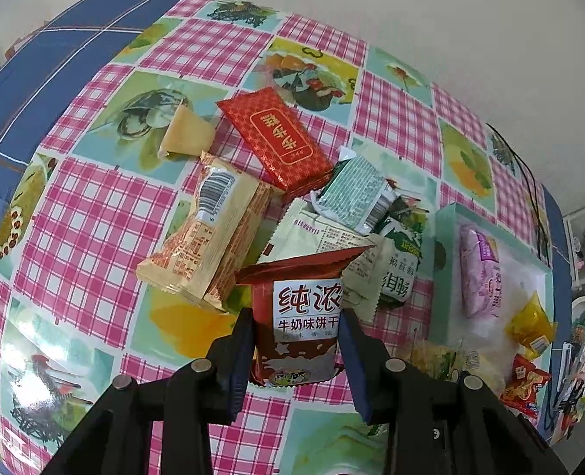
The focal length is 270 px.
**Question:** How far is the spot at pixel 382,389 from where the picture was taken? Give it in mm.
**Answer:** 69

**Question:** For this image, determine the depth of the orange packet located at 209,227. Give it in mm.
**Answer:** 153

**Question:** Measure the spot at pixel 263,90 to the orange packet located at 209,227, straight line. Give it in mm.
**Answer:** 167

**Question:** Between the spot at pixel 152,260 and the red packet located at 281,140, what's closest to the camera?
**Answer:** spot at pixel 152,260

